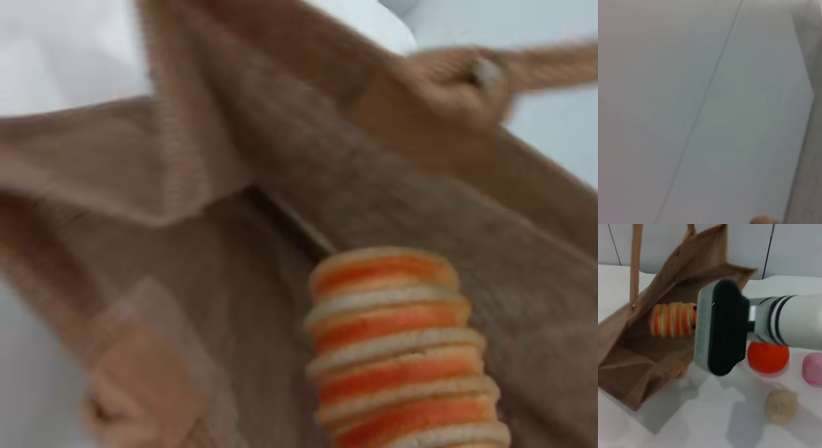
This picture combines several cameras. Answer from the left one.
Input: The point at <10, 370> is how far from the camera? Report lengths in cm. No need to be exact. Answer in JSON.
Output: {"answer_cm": 24}
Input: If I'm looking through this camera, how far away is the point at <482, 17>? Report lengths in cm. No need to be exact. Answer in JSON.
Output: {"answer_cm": 63}
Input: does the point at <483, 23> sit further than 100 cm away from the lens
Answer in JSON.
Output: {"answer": false}
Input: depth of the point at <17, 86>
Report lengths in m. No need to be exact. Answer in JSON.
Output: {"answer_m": 0.30}
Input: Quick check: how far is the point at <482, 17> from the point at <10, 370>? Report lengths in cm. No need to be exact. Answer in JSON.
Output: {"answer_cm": 58}
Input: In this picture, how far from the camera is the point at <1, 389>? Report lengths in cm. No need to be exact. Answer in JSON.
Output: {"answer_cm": 24}
